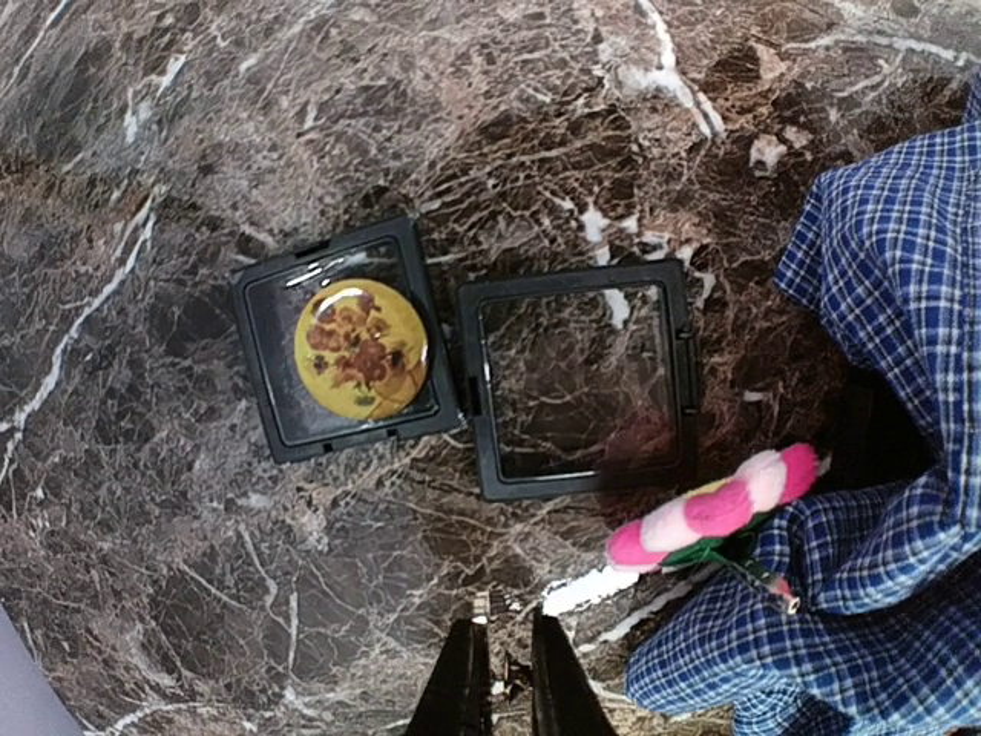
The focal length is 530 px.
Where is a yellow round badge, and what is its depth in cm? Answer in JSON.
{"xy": [359, 344], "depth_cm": 15.7}
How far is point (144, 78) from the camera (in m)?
0.172
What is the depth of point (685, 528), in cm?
11.5
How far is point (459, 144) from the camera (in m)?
0.162
